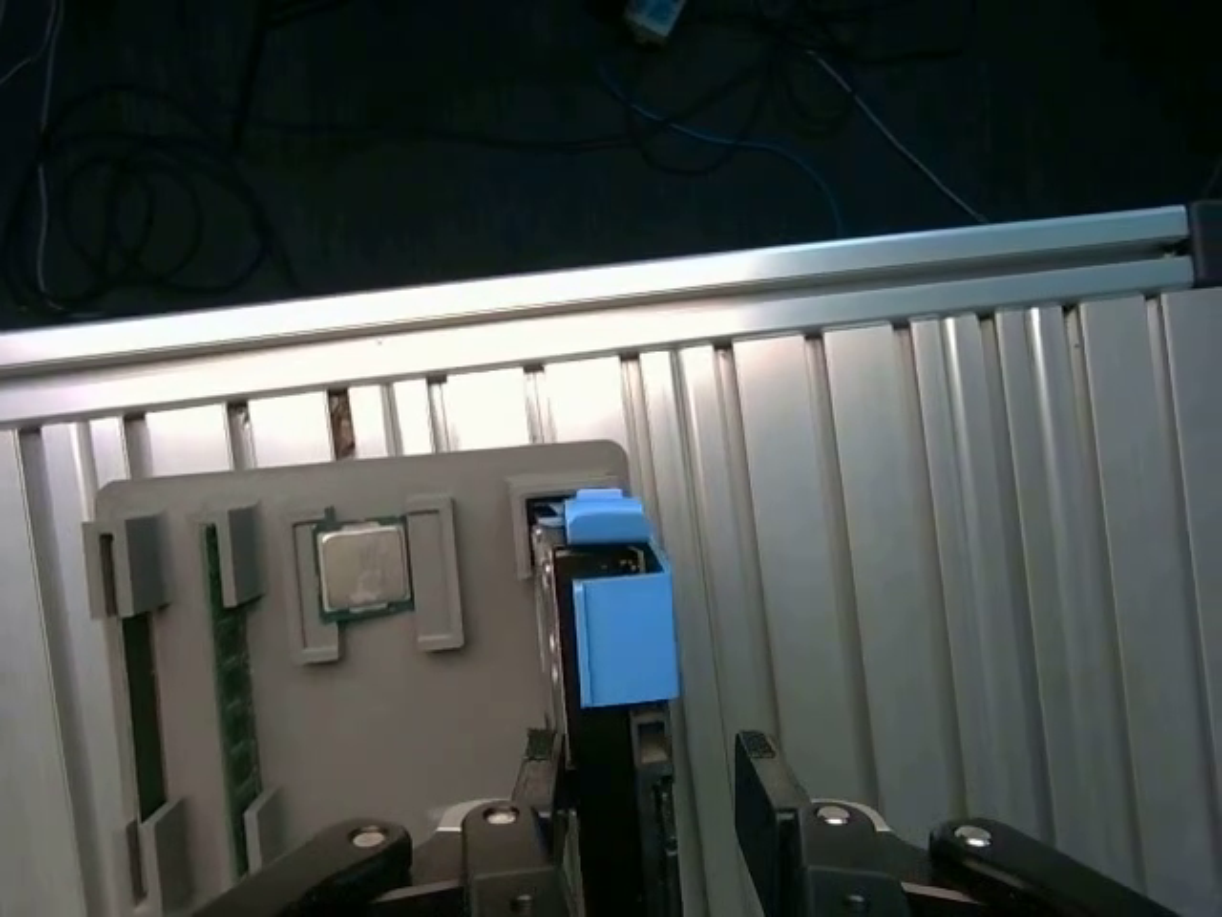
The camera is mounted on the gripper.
Hey, how wide's the processor chip at <363, 554>, in centimetres?
=> roughly 3.2cm
